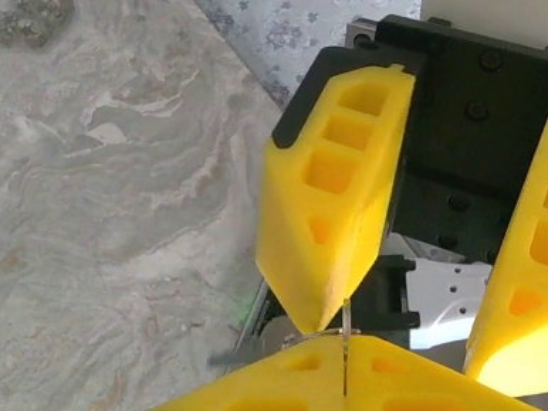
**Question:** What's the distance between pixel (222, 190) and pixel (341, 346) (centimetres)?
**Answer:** 47.8cm

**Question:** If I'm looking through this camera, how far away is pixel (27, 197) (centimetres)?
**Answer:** 40.7cm

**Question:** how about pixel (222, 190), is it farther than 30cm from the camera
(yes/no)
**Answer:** Yes

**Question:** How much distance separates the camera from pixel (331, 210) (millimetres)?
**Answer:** 112mm

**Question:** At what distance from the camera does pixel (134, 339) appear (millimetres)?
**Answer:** 433mm

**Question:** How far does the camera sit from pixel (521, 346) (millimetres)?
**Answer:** 96mm

